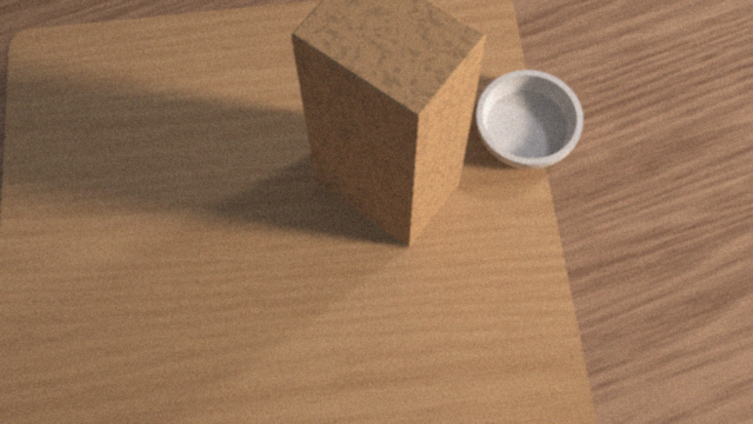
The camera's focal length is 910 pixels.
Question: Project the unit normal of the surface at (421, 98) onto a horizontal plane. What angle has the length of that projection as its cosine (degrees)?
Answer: About 89 deg.

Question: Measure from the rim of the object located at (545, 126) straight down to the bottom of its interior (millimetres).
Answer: About 11 millimeters.

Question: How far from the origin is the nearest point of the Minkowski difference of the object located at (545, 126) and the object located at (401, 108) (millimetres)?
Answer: About 21 millimeters.

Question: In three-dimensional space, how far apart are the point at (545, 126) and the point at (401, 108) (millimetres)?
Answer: About 166 millimeters.

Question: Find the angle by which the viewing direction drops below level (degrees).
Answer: About 68 deg.

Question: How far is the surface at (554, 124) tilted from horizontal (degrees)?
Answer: About 0 deg.

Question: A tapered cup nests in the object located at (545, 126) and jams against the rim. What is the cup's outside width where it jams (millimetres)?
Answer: About 48 millimeters.

